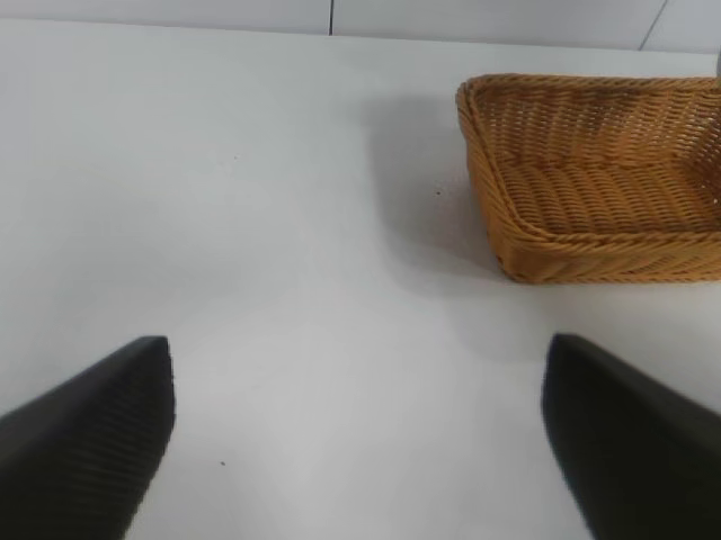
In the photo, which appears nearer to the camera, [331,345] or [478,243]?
[331,345]

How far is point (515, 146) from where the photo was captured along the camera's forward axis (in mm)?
539

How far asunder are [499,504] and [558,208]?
26.1cm

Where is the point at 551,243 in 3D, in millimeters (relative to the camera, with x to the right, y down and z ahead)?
(121, -8, 384)

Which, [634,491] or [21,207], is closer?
[634,491]

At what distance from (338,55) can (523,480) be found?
1.565 ft

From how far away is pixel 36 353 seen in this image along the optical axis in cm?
38.8

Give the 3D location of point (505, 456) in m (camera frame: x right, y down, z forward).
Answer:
(0.089, 0.130, 0.378)

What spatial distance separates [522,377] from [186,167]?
0.332 meters

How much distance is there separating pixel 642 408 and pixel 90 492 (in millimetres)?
85

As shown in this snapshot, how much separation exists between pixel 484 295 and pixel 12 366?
33.4 centimetres

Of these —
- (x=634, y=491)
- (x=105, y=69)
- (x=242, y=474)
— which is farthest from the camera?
(x=105, y=69)

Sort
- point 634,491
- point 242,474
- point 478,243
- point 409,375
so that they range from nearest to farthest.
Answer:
1. point 634,491
2. point 242,474
3. point 409,375
4. point 478,243

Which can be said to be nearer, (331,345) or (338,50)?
(331,345)

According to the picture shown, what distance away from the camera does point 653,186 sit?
1.781ft

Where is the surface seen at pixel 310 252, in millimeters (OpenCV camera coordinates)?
(-46, -2, 468)

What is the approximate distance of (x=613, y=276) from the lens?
1.470 feet

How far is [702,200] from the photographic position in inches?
21.10

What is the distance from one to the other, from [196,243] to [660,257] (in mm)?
345

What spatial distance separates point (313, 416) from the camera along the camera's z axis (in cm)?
38.0

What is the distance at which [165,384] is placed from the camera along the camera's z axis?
0.118 metres

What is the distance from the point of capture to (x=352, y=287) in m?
0.450

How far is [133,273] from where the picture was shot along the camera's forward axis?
43.8 centimetres
